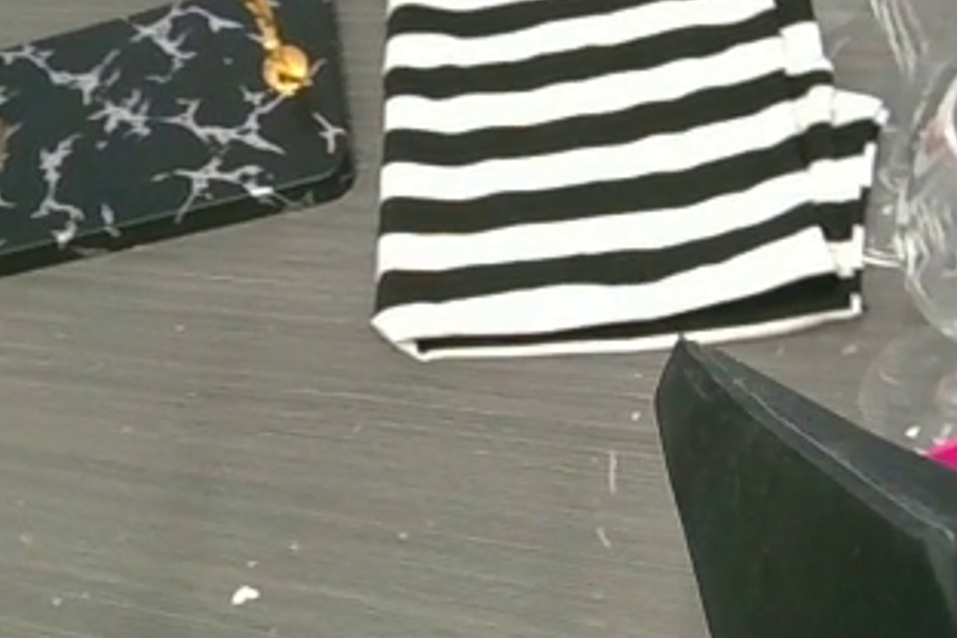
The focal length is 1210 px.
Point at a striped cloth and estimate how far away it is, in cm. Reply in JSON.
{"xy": [633, 161], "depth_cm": 52.8}
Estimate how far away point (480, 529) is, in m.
0.469
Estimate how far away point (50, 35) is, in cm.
66.0
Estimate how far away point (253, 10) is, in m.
0.625
